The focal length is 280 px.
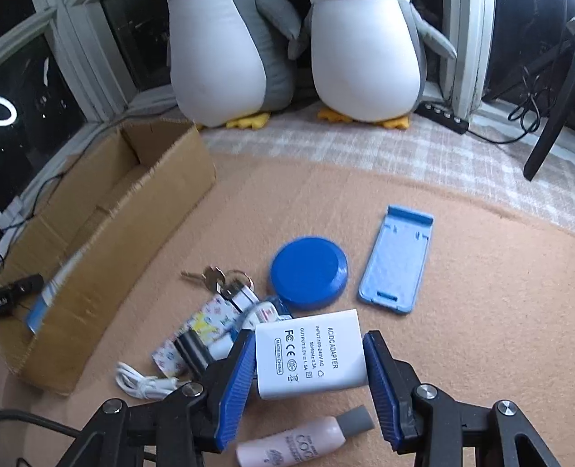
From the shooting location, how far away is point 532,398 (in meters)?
0.096

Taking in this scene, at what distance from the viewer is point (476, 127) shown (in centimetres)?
26.3

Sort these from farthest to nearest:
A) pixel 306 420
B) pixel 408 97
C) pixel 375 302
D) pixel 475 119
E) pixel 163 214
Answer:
1. pixel 475 119
2. pixel 408 97
3. pixel 163 214
4. pixel 375 302
5. pixel 306 420

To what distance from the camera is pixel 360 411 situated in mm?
114

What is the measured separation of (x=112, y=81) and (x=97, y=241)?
1.869 feet

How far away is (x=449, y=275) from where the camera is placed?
162 mm

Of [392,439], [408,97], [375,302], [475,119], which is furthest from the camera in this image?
[475,119]

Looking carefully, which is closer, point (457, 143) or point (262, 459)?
point (262, 459)

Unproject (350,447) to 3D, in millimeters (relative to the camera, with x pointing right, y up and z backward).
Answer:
(31, -112, -113)

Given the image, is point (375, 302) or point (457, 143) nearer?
point (375, 302)

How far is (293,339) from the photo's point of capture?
0.110 m

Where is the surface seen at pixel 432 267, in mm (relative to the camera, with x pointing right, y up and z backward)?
(97, -21, -169)

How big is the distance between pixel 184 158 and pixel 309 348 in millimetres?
183

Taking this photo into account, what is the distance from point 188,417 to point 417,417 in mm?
65

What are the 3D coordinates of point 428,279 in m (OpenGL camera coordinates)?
(0.092, -0.028, -0.164)

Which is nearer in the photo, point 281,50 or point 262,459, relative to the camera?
point 262,459

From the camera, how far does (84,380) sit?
0.163m

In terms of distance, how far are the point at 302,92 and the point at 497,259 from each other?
331 mm

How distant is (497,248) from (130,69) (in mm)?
749

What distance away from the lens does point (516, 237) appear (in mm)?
166

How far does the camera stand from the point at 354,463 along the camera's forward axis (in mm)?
107

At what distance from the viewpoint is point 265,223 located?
22.2 cm

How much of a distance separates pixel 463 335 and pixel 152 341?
210 millimetres
